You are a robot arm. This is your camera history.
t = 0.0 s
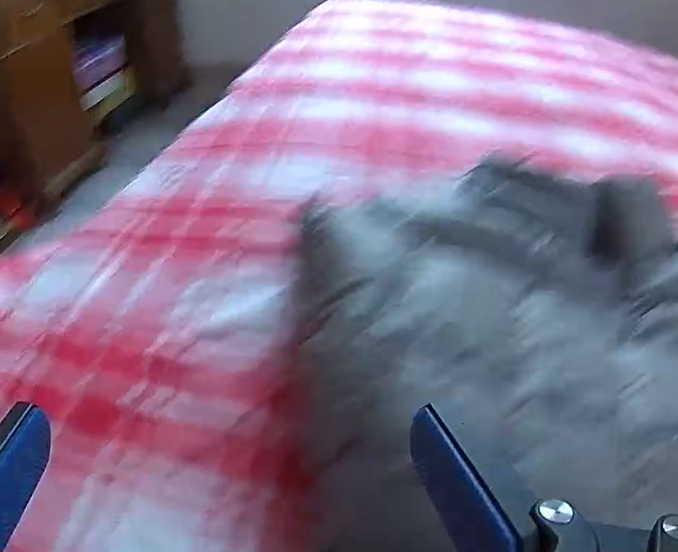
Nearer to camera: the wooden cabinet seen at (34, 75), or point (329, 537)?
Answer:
point (329, 537)
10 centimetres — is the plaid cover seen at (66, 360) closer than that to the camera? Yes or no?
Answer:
no
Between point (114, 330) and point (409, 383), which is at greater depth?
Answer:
point (114, 330)
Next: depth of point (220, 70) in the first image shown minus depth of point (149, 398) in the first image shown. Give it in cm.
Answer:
184.1
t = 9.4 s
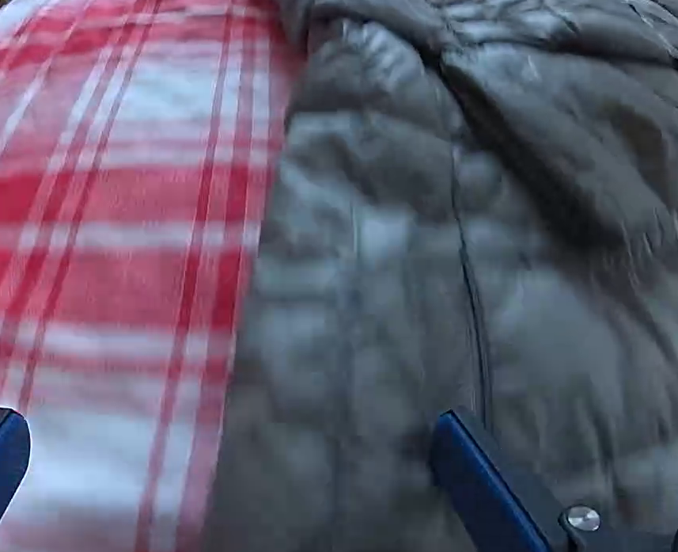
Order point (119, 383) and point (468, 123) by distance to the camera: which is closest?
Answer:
point (119, 383)
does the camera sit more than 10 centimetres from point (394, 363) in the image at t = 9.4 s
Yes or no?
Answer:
yes
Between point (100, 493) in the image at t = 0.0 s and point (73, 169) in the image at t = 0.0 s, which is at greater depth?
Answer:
point (73, 169) in the image at t = 0.0 s
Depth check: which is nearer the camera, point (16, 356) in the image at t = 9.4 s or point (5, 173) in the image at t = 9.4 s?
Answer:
point (16, 356) in the image at t = 9.4 s
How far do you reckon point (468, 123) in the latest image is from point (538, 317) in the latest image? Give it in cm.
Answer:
8.0
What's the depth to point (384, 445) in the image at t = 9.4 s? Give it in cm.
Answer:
11.3
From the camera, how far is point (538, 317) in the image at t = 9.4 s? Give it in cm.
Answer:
14.0
